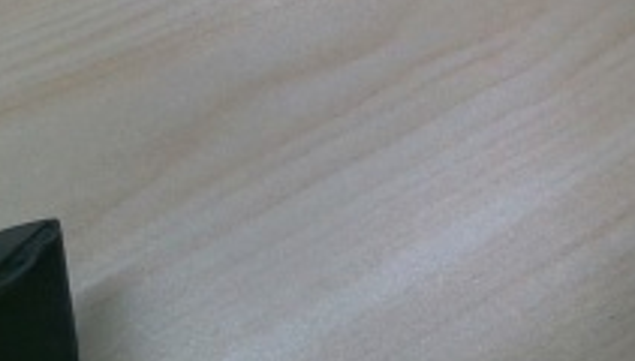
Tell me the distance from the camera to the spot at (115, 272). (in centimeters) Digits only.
10.7
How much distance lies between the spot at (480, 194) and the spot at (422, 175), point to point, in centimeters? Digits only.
1.0
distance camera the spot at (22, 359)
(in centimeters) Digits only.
7.3
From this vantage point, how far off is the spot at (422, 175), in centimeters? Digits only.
11.5
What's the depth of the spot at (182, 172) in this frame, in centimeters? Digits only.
11.5
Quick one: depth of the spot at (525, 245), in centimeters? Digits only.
10.9
